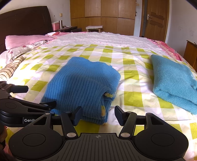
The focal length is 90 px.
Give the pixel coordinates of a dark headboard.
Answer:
[24,18]

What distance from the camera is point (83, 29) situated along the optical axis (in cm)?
207.9

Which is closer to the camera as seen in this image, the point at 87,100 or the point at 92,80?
the point at 87,100

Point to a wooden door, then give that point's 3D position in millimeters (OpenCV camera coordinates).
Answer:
(155, 18), at (1612, -1887, 1725)

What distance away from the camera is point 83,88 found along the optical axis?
192 millimetres

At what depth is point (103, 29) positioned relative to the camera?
6.581ft

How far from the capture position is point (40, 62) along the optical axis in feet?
1.35

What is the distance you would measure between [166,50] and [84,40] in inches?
32.44

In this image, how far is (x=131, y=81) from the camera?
0.975ft

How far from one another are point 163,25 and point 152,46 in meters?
2.35

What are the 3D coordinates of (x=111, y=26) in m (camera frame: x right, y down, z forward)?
(0.301, -1.430, 1.926)

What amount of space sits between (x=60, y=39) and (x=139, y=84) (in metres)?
0.97

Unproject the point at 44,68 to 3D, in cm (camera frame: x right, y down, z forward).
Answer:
(-25.1, -7.8, 37.0)

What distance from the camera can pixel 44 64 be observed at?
1.306 ft

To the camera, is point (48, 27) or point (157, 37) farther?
point (157, 37)

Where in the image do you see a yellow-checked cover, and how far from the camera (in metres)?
[133, 96], 0.250 metres

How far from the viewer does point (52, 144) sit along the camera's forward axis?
4.3 cm

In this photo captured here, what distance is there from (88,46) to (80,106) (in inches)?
21.51

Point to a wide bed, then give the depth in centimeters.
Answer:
(123, 41), 76.7 centimeters

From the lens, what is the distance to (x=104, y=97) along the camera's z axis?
19.3cm

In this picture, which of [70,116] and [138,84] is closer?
[70,116]
